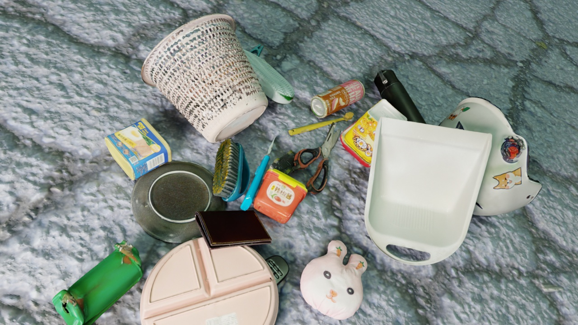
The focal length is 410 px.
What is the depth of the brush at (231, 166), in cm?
83.8
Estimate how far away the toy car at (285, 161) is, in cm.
89.7
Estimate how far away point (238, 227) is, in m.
0.751
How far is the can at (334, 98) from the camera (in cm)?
104.0
